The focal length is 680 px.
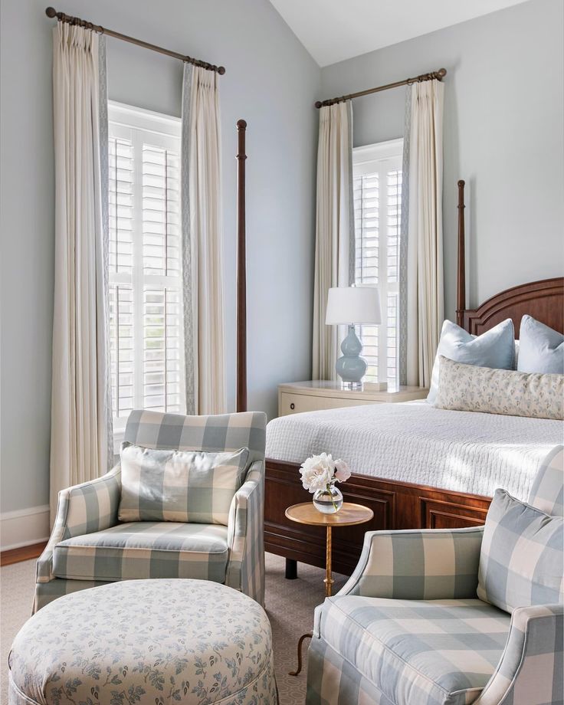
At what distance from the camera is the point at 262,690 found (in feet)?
5.38

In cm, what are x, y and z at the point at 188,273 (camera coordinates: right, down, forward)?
(-58, -48, 420)

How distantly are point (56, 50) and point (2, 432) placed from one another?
198 cm

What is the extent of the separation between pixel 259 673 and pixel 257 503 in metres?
0.88

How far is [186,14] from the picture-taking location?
4.22m

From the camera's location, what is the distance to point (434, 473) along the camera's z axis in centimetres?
250

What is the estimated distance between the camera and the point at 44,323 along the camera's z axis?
3.59 metres

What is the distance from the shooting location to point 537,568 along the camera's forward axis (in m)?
1.62

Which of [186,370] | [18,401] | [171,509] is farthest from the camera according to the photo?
[186,370]

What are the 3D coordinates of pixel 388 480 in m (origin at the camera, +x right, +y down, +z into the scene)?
(0.41, 0.49, 2.62)

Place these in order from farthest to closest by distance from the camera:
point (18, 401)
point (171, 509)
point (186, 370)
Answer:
point (186, 370), point (18, 401), point (171, 509)

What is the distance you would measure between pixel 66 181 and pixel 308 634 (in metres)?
2.57

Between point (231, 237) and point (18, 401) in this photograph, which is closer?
point (18, 401)

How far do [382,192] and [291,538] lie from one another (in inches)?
110

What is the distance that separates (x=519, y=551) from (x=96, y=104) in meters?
3.14

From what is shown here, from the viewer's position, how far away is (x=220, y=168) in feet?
14.2

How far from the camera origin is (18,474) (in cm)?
352

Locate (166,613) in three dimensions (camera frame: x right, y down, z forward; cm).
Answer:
(-28, 64, 168)

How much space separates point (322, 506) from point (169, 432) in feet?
2.38

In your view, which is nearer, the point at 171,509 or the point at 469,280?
the point at 171,509

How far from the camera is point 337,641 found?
5.56 ft

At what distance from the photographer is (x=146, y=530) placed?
7.80ft
